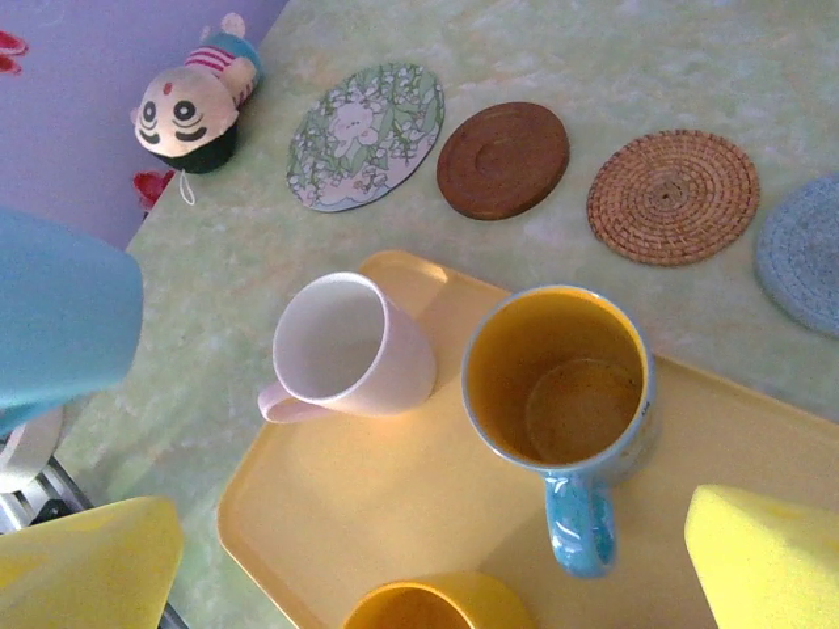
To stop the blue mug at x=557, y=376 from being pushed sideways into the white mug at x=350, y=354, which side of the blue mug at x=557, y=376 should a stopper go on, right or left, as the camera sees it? Left
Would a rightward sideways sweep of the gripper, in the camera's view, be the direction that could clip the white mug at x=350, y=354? No
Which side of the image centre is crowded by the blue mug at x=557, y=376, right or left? Right
